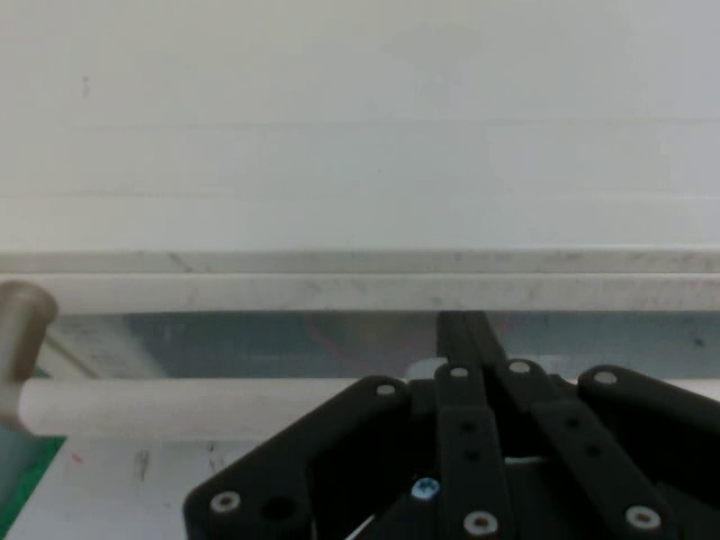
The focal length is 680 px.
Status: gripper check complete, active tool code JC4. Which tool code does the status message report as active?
The active tool code is JC4.
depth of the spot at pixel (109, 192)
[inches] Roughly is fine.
10
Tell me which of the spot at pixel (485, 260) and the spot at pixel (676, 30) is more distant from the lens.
spot at pixel (676, 30)
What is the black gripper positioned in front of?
The black gripper is in front of a pale horizontal bar.
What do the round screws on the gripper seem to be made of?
The screws seem to be made of metal.
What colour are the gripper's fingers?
Black
